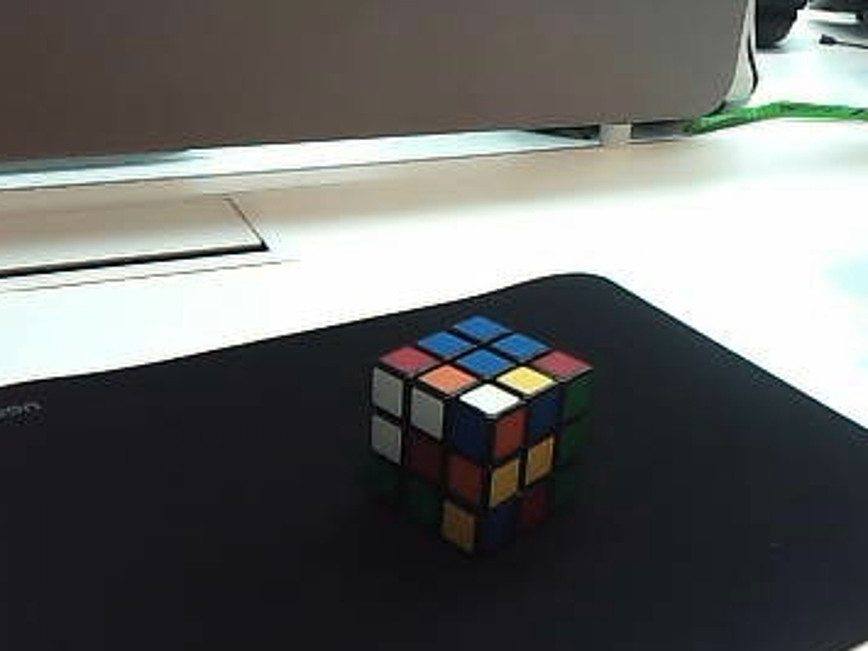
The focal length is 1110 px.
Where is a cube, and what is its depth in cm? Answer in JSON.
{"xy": [478, 402], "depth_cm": 36.9}
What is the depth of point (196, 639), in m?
0.338
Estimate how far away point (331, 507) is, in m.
0.404
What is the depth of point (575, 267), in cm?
63.5
